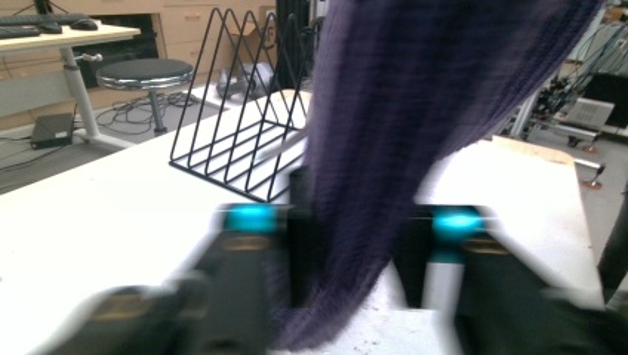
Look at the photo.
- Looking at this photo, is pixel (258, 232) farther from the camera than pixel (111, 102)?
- no
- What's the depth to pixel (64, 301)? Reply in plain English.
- The photo places pixel (64, 301) at a depth of 23.7 cm.
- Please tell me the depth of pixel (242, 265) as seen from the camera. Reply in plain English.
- Measured from the camera, pixel (242, 265) is 6.3 cm away.
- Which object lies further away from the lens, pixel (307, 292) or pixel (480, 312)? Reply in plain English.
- Of pixel (307, 292) and pixel (480, 312), the one farther from the camera is pixel (307, 292).
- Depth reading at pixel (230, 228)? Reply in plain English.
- The scene depth at pixel (230, 228) is 7.6 cm.
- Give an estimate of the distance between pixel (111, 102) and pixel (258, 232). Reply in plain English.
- Taking depth into account, pixel (111, 102) and pixel (258, 232) are 285.0 cm apart.
